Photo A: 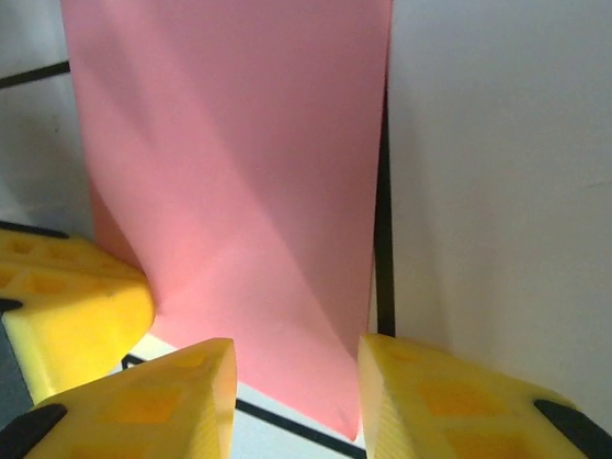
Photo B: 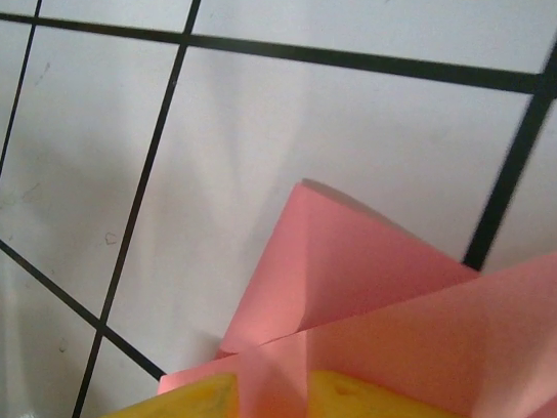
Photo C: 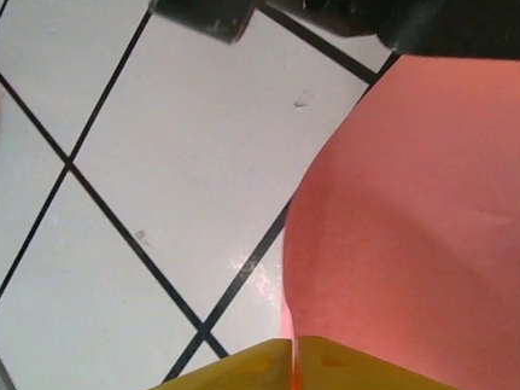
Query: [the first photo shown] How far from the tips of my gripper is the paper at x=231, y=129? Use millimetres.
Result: About 54 mm.
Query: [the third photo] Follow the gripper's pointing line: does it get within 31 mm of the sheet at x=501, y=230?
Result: No.
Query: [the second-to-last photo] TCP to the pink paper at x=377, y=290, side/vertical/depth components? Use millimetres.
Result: 22 mm right, 25 mm up, 5 mm forward.
